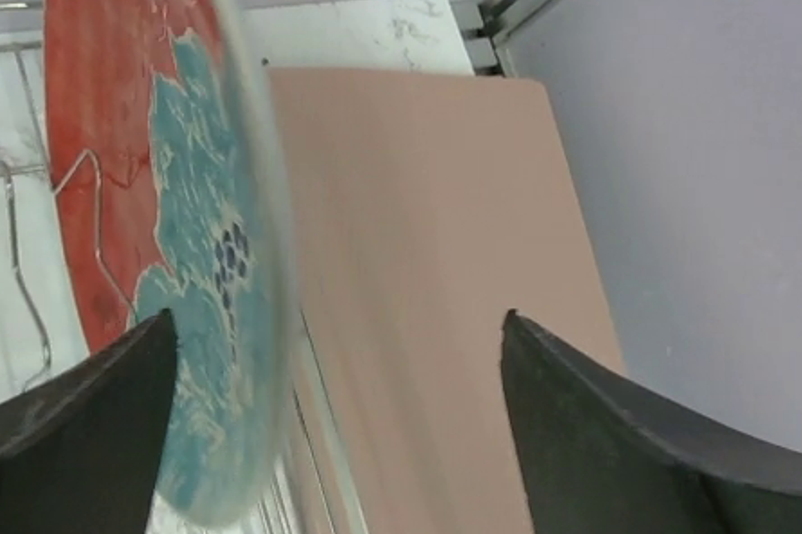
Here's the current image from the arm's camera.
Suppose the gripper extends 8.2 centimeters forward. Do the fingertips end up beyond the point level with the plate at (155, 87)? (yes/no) No
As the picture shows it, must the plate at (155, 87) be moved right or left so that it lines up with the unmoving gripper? right
